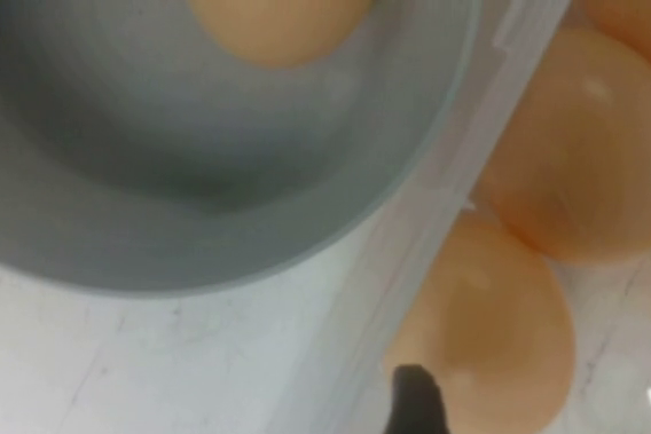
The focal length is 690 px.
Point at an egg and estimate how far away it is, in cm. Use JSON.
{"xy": [486, 325], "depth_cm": 15.3}
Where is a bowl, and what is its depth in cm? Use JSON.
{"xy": [140, 160], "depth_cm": 17.3}
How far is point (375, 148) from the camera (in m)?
0.155
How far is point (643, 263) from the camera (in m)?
0.188
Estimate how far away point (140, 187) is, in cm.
17.1
